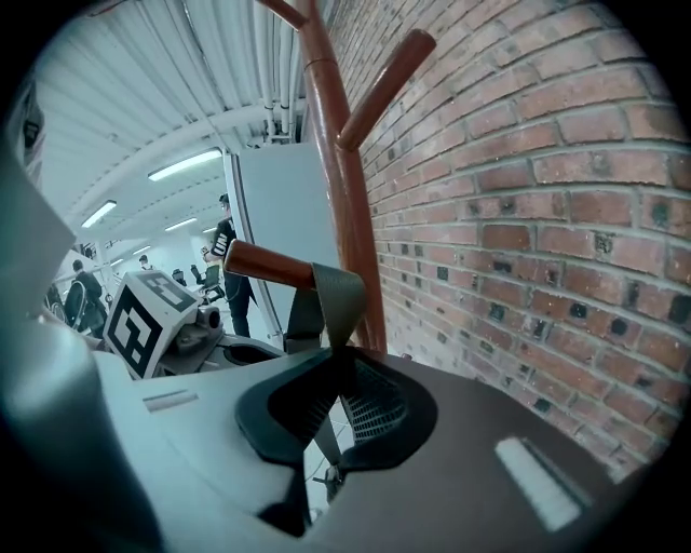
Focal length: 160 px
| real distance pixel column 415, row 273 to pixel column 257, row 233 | 63.8 cm |
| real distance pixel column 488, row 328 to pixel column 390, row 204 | 52.9 cm |
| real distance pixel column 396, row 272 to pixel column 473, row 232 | 39.4 cm |
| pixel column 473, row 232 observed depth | 31.7 cm |
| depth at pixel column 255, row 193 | 57.2 cm |
